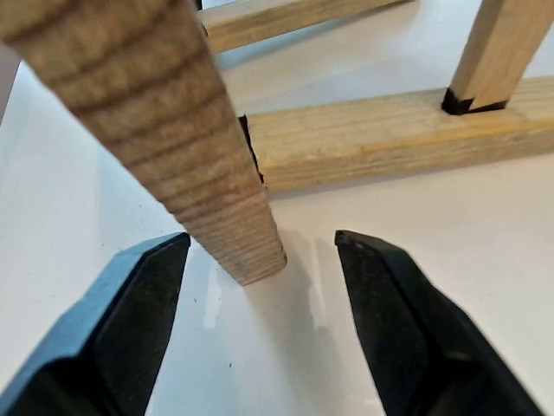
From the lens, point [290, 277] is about 0.120 meters away.
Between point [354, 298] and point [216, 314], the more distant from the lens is point [216, 314].
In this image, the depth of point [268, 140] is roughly 0.117 meters.
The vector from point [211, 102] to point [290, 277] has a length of 0.086 meters.
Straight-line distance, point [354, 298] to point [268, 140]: 0.075 meters.
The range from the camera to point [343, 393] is 0.095 meters.
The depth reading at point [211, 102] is 0.051 meters.
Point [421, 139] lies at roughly 0.116 meters from the camera.
